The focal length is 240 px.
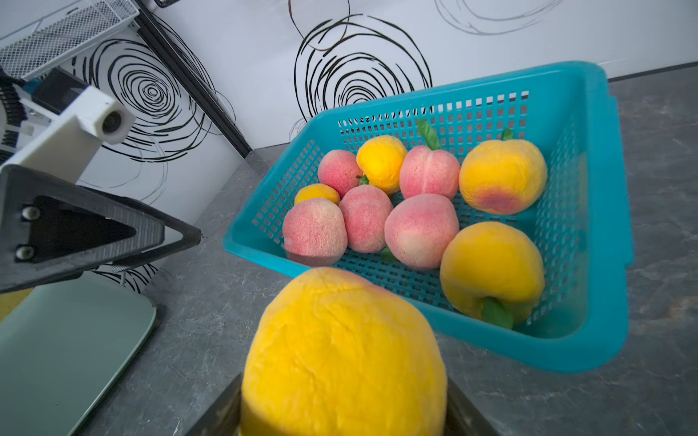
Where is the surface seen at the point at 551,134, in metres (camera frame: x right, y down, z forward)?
(0.215, -0.079, 0.250)

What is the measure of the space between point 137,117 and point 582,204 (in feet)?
2.610

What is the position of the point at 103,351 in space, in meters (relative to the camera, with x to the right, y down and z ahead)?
(-0.365, 0.192, 0.373)

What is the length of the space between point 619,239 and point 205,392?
42.0cm

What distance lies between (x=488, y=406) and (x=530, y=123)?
25.9cm

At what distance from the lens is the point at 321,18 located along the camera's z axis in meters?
0.454

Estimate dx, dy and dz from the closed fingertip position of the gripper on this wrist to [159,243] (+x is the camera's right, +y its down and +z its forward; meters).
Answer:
(-0.129, -0.034, 0.072)

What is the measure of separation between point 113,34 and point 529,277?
794 mm

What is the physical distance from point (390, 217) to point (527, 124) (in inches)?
7.01

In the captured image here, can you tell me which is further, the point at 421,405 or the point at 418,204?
the point at 418,204

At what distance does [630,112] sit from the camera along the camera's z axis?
0.942ft

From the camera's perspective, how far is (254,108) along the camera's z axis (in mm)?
677

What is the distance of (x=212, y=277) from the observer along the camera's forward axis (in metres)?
0.450

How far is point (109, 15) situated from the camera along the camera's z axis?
501 mm

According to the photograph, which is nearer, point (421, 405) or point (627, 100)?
point (421, 405)

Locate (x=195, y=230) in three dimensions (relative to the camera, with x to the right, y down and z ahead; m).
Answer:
(-0.146, 0.012, 0.244)

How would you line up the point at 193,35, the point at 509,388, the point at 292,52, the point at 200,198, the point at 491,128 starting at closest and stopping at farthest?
the point at 509,388
the point at 491,128
the point at 292,52
the point at 193,35
the point at 200,198

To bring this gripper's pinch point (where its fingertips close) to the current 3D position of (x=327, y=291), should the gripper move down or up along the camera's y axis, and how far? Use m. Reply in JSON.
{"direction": "up", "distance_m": 0.027}

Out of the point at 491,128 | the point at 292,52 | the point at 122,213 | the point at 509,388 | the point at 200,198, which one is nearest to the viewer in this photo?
the point at 122,213

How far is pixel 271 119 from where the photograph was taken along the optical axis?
2.241ft

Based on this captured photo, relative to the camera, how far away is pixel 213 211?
61.1 centimetres

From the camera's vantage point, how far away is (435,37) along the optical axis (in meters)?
0.406

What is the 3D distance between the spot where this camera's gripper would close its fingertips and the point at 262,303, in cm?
29.9

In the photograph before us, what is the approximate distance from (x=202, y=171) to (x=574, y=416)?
0.811 meters

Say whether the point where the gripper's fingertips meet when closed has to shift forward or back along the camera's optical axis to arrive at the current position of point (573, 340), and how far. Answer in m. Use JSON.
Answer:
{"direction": "forward", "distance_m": 0.021}

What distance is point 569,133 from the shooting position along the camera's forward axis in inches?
8.50
